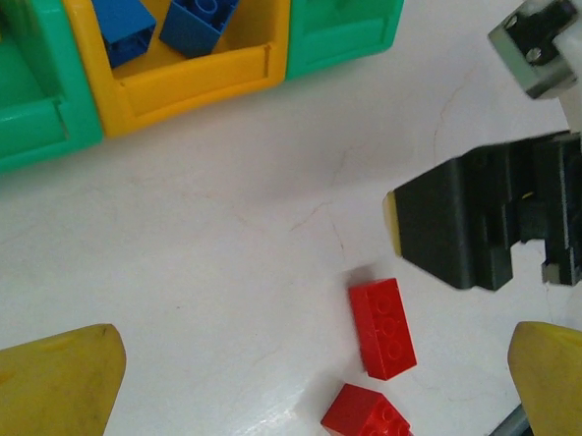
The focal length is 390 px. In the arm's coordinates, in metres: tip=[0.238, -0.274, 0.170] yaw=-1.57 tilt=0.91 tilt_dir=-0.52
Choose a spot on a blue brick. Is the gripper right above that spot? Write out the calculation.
Blue brick: at (203, 8)
Where the gripper would land: (169, 330)
Error right in the image ≈ -0.009 m (as if seen from straight overhead; perspective puts the point's pixel right of the landing spot)
Error up in the image ≈ 0.185 m
Image right, in the arm's axes = (cos(yaw), sin(yaw)) = (cos(-1.57), sin(-1.57)) = (0.001, -1.000)
Image up, in the arm's axes = (-sin(yaw), cos(yaw)) = (1.000, 0.001)
Move = error right · image right + error up · image up = -0.009 · (0.001, -1.000) + 0.185 · (1.000, 0.001) = (0.185, 0.009) m
Goal = tip + move = (0.238, -0.274) + (0.185, 0.009) = (0.423, -0.265) m
Length of the move = √(0.185² + 0.009²) = 0.185 m
Lined up (within 0.02 m)? 0.185 ≥ 0.02, so no
